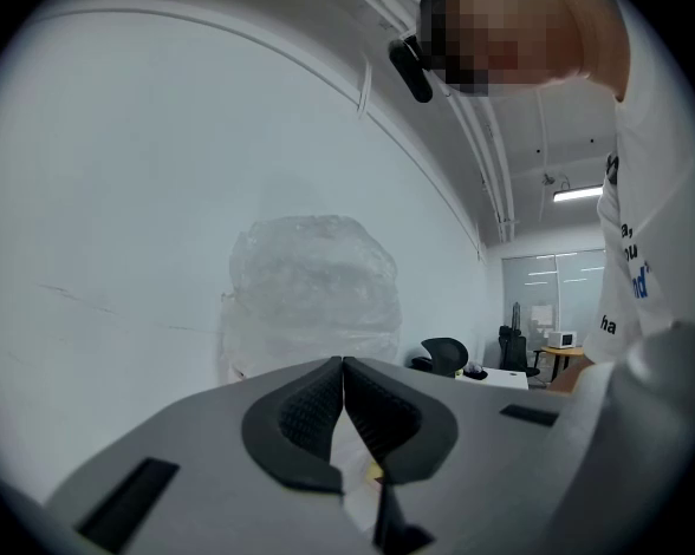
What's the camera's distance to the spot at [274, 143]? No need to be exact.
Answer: 37 centimeters
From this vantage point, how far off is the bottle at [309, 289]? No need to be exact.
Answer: 15 centimeters
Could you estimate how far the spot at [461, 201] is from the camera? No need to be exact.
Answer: 149 centimeters
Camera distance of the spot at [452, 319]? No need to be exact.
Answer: 110 centimeters
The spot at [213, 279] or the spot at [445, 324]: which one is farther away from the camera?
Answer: The spot at [445, 324]
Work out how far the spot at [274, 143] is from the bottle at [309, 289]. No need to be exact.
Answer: 45 centimeters
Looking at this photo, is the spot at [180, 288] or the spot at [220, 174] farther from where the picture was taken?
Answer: The spot at [220, 174]
